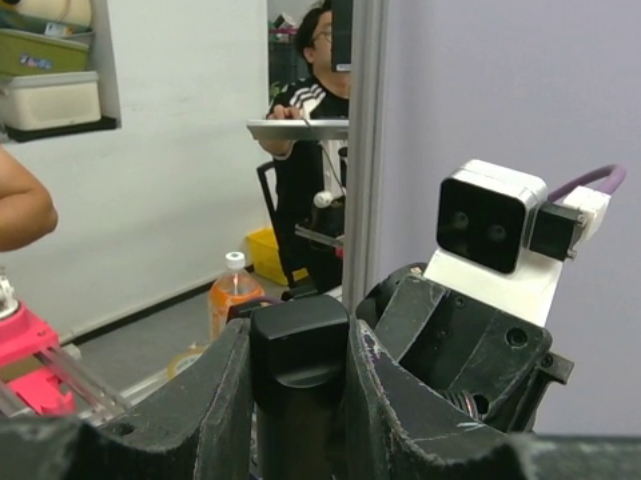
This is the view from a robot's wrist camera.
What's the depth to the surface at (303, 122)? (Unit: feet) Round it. The camera is 3 feet from the surface at (303, 122).
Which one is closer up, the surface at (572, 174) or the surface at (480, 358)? The nearer one is the surface at (480, 358).
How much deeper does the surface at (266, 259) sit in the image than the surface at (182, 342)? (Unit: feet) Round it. 2 feet farther.
